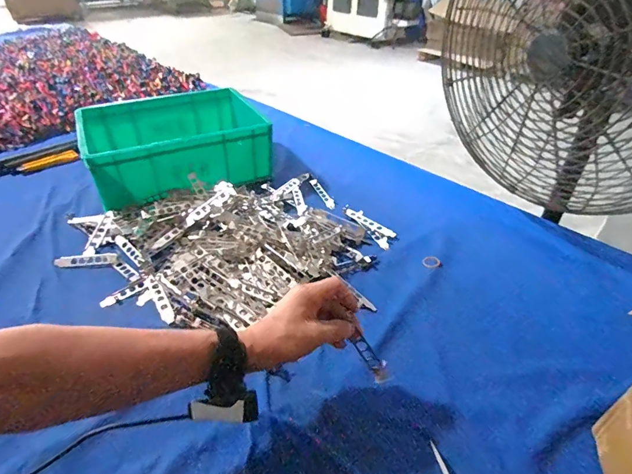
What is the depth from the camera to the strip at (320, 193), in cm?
90.7
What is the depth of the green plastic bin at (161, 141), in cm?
96.1
